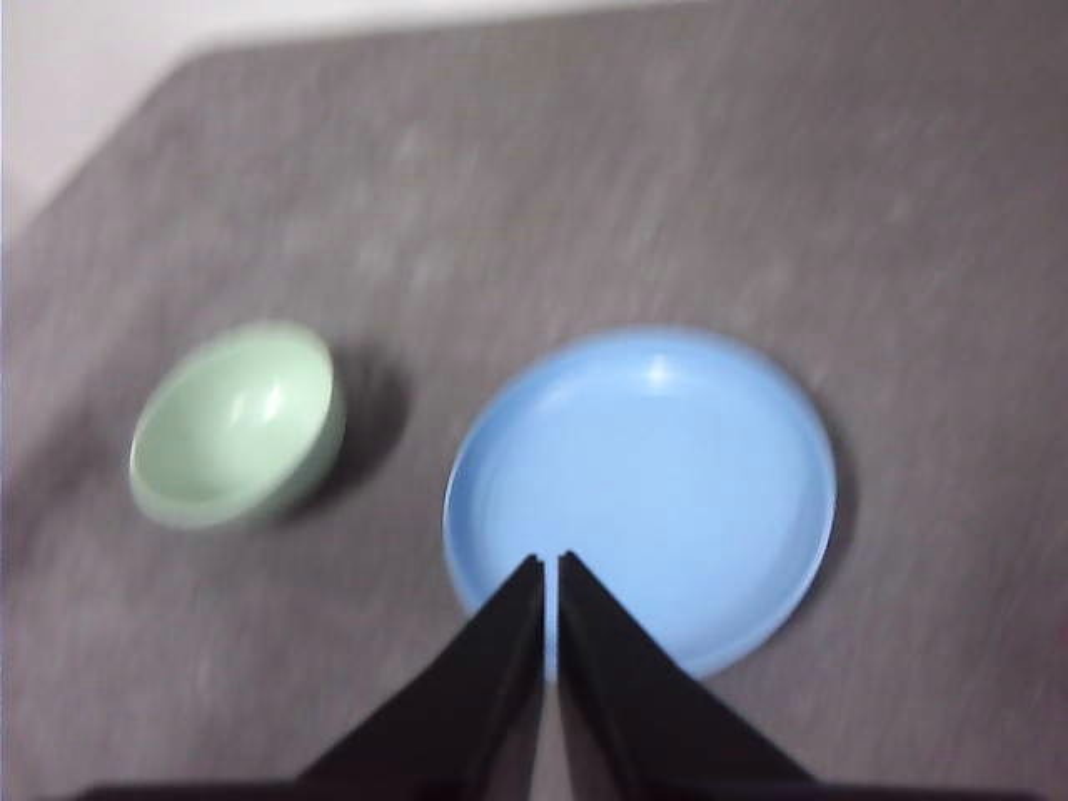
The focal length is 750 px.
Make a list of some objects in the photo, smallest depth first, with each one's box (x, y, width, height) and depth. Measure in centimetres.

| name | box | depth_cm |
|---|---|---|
| blue plate | [444, 329, 392, 347] | 40.5 |
| green bowl | [130, 322, 215, 207] | 51.1 |

